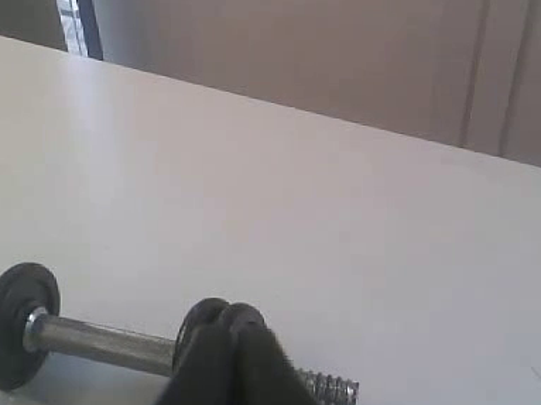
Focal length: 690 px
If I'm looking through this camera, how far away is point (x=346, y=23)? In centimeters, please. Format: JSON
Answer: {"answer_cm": 123.3}
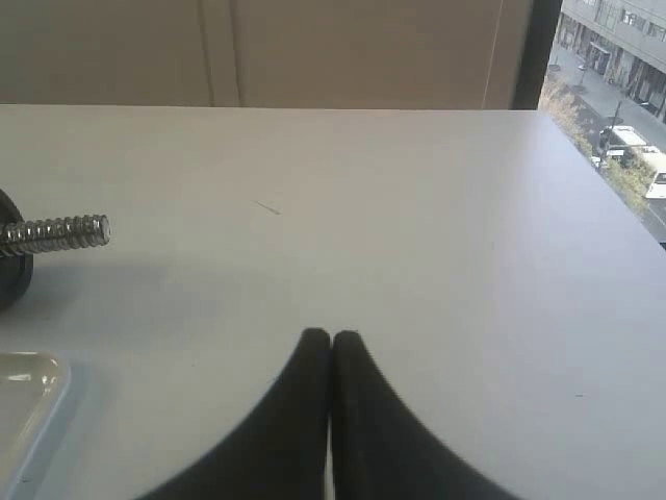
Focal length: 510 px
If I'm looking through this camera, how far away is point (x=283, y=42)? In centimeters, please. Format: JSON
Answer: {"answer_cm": 80.7}
